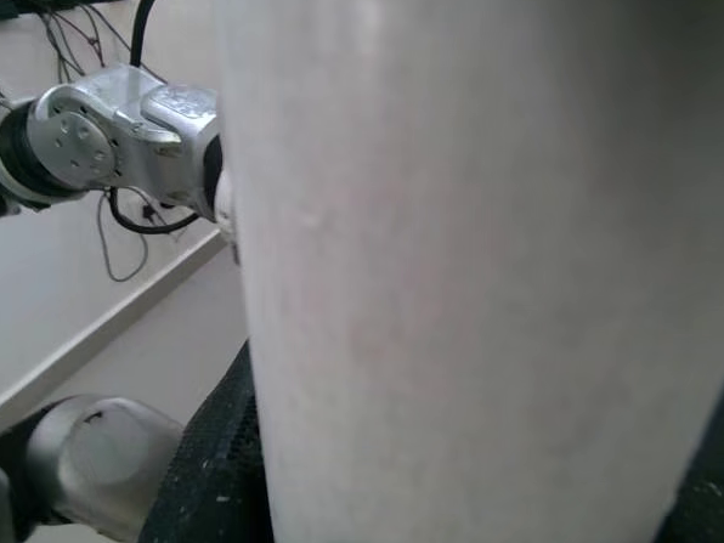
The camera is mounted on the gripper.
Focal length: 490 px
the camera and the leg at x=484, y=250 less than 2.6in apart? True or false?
True
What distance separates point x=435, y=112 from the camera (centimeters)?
4.4
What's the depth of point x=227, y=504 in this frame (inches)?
2.5
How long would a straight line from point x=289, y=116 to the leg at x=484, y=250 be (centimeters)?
2.3
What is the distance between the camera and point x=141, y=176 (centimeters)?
26.6
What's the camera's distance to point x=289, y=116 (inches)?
1.9
